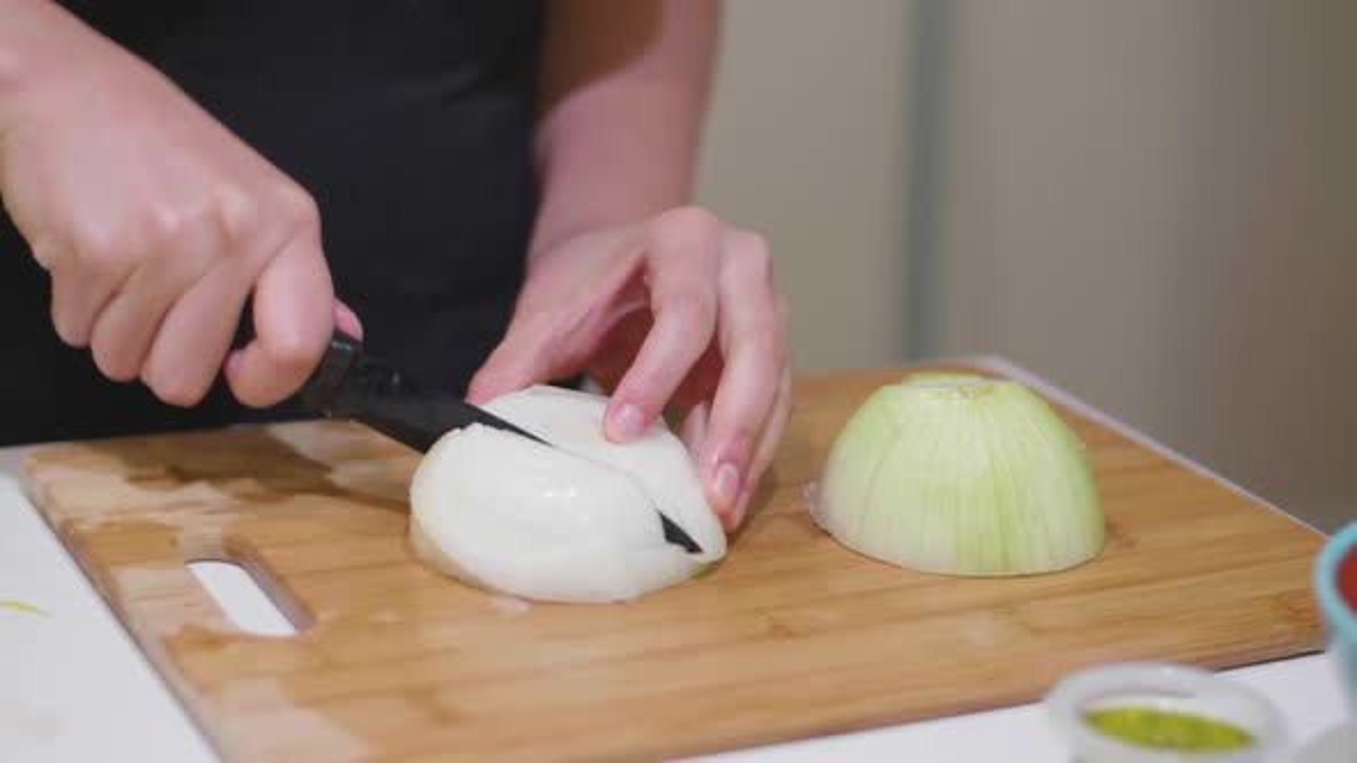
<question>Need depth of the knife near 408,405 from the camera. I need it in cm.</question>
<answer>88.2 cm</answer>
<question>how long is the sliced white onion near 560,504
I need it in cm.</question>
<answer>8.9 cm</answer>
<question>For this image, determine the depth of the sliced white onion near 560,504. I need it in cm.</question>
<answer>82.1 cm</answer>
